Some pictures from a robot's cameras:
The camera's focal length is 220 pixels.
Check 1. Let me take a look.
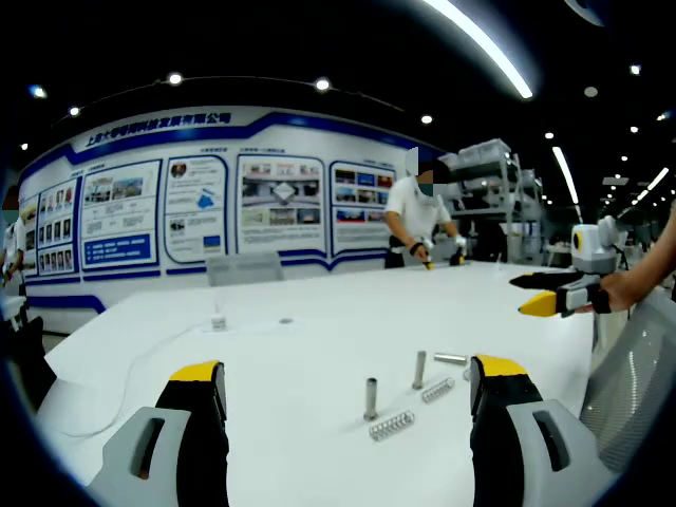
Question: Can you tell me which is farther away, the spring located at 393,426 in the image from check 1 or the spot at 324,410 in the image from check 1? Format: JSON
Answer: {"value": "spot at 324,410 in the image from check 1"}

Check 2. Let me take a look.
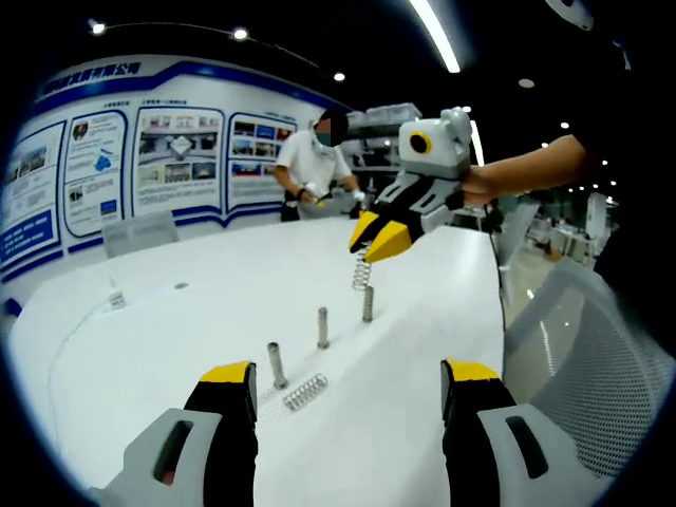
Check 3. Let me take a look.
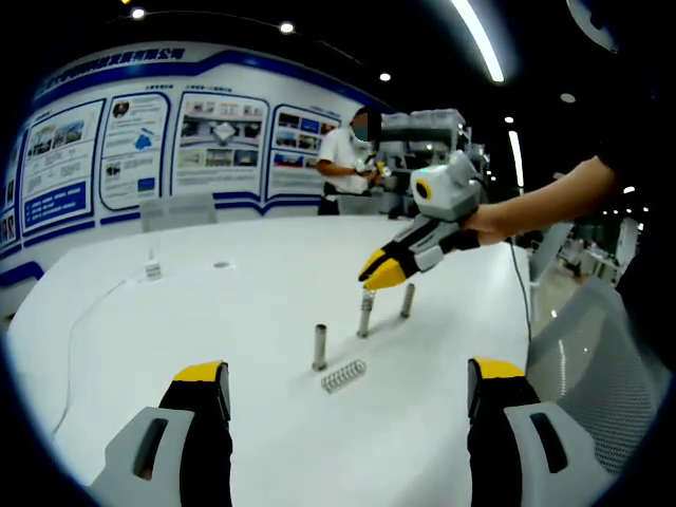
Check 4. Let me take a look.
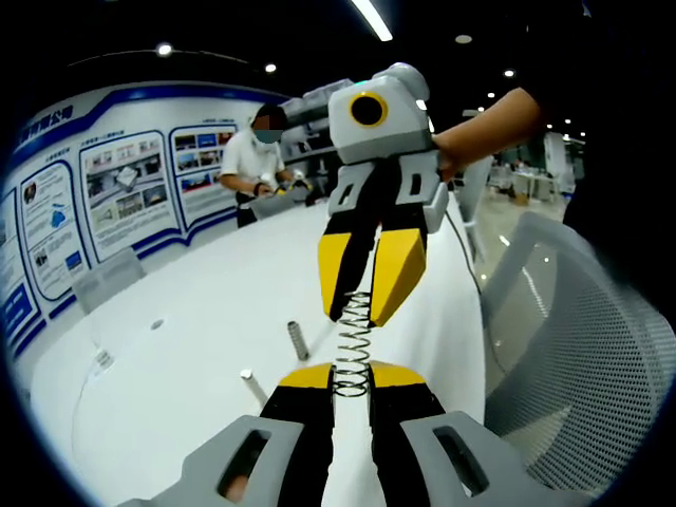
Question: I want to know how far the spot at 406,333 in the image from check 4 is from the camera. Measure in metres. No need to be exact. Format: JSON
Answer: {"value_m": 0.3}

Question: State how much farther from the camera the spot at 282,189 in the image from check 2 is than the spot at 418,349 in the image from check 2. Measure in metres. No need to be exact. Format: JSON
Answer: {"value_m": 2.3}

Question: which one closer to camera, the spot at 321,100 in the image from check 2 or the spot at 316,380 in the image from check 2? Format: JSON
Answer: {"value": "spot at 316,380 in the image from check 2"}

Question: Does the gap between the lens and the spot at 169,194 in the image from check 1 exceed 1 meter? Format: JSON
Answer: {"value": true}

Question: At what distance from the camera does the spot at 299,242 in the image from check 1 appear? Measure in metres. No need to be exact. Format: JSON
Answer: {"value_m": 2.3}

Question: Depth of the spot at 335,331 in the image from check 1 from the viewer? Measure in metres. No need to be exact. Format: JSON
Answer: {"value_m": 0.5}

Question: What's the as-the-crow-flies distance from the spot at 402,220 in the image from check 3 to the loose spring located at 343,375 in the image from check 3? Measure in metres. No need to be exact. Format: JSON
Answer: {"value_m": 1.5}

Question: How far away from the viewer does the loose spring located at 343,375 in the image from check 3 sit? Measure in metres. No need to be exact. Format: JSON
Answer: {"value_m": 0.2}

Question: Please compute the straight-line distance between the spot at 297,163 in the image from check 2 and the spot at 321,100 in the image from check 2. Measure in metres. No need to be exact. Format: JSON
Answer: {"value_m": 2.1}

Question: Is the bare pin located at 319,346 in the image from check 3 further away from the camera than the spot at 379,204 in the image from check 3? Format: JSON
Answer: {"value": false}

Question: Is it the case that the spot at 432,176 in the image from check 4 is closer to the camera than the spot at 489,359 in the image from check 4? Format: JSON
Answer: {"value": true}

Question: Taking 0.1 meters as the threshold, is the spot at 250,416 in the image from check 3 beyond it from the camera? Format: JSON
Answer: {"value": true}

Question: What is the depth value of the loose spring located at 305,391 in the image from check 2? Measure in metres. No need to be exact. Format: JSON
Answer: {"value_m": 0.2}

